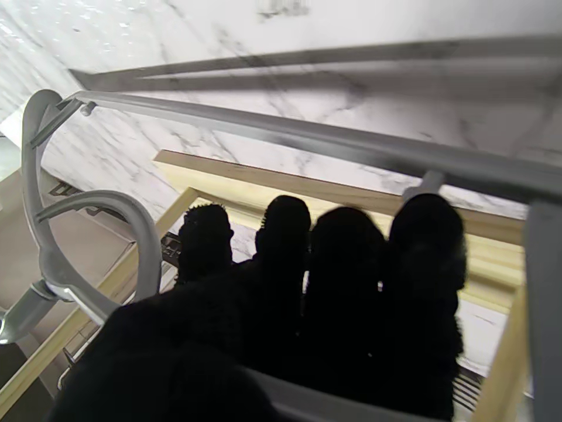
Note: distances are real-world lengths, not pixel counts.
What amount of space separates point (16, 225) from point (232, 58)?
80.1 cm

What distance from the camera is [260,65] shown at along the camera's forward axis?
16.7 cm

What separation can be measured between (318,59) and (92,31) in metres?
0.17

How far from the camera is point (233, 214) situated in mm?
310

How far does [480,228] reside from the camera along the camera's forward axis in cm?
17.3

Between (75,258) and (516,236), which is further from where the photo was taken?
(75,258)

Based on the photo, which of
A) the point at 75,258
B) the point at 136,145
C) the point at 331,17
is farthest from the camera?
the point at 75,258

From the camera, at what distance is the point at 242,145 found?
0.23 meters

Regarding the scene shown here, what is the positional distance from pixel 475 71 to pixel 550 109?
0.03 m

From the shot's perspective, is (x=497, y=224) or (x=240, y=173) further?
(x=240, y=173)

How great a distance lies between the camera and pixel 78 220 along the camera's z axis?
26.76 inches

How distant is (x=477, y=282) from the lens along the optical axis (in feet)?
0.66

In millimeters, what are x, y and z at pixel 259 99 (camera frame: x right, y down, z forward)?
(-13, -64, 187)

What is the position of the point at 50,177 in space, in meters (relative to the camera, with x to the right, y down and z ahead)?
(-0.615, -0.089, 0.778)

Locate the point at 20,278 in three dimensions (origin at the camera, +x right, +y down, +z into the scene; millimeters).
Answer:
(-542, 139, 591)

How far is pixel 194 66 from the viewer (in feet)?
0.63

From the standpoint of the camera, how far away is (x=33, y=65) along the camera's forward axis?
0.30 meters

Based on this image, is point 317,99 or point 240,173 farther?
point 240,173

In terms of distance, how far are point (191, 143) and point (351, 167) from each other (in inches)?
5.58

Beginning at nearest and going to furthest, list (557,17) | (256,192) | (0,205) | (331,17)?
(557,17)
(331,17)
(256,192)
(0,205)

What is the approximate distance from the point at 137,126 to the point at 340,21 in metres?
0.23

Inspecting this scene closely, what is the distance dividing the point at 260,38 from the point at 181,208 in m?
0.19

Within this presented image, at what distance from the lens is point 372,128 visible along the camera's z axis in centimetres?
16.6
